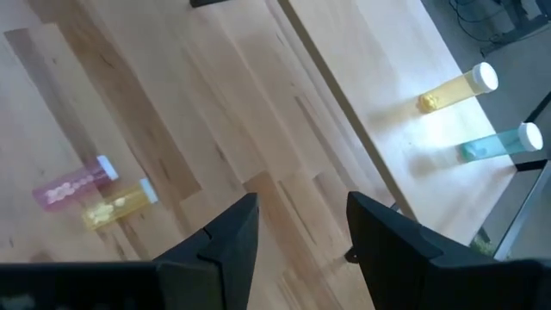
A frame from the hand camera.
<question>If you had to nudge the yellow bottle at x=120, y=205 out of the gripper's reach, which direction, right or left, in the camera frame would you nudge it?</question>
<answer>left</answer>
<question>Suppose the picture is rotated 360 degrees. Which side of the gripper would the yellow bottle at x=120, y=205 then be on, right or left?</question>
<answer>left</answer>
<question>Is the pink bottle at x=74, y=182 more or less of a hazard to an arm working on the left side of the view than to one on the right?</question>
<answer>more</answer>
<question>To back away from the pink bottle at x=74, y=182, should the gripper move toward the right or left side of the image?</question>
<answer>right</answer>
